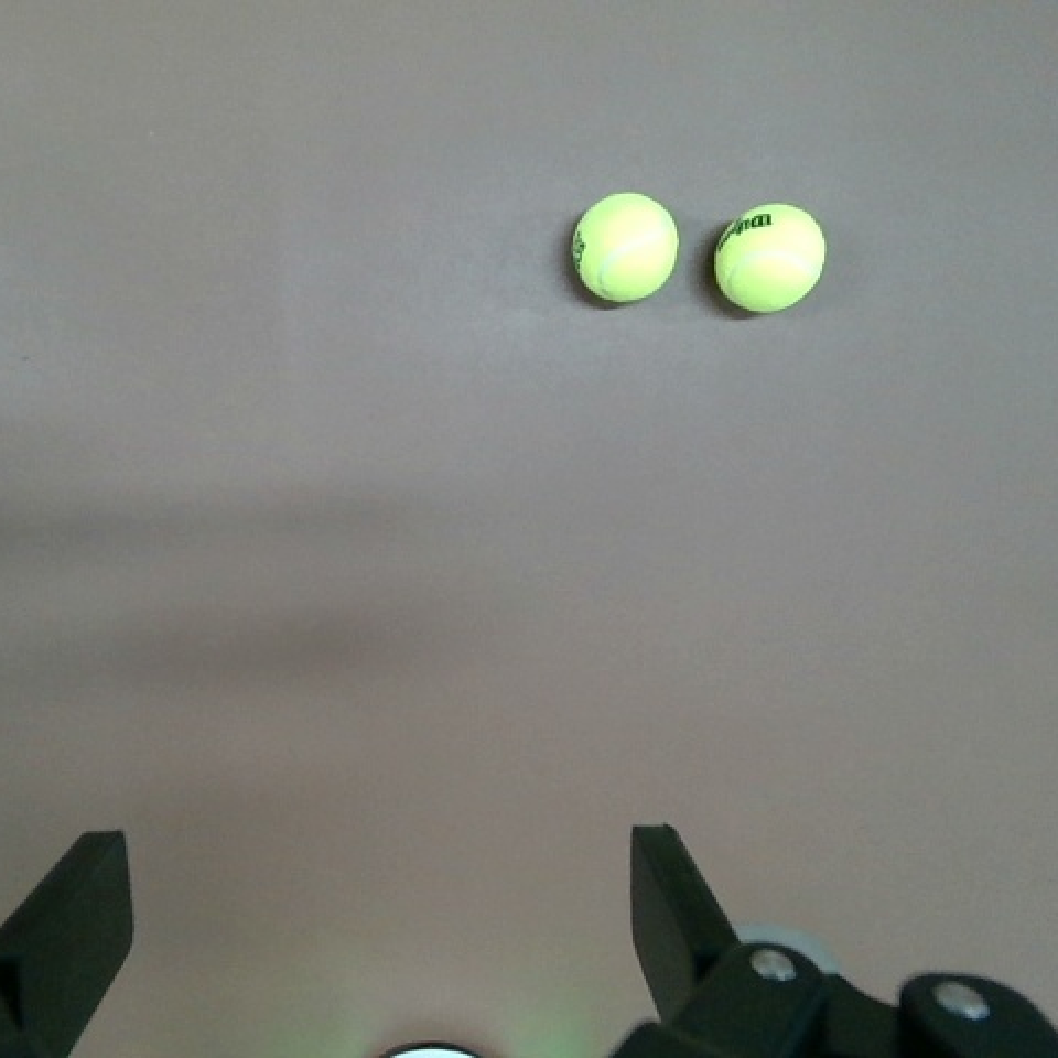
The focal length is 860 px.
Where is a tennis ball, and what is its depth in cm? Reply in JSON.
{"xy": [624, 236], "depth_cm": 53.0}
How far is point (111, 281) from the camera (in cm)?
59.8
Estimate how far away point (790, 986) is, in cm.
10.0
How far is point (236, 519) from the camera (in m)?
0.628
